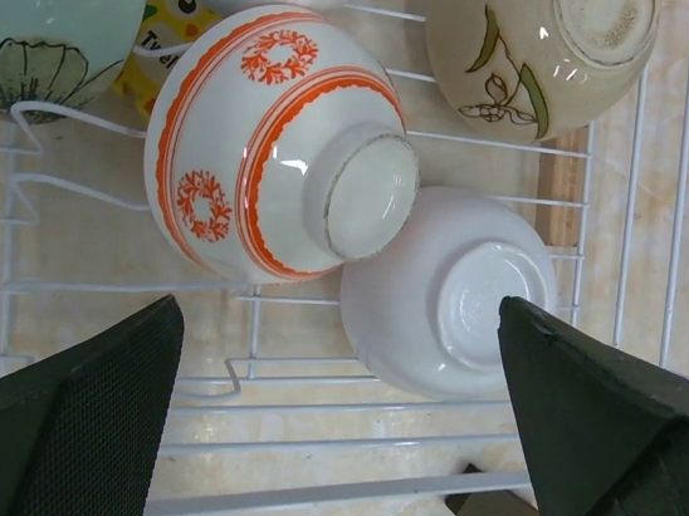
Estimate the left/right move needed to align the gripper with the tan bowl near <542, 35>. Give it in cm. right 8.8 cm
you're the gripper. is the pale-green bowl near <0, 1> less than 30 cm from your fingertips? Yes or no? yes
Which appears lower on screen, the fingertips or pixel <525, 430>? pixel <525, 430>
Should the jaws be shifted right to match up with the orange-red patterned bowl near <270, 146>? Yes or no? no
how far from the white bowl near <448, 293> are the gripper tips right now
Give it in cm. 9.5 cm
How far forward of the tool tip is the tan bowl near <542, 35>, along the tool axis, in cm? 14.1 cm
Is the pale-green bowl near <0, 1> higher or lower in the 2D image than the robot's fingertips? higher
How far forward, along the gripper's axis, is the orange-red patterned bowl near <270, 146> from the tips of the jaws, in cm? 5.5 cm
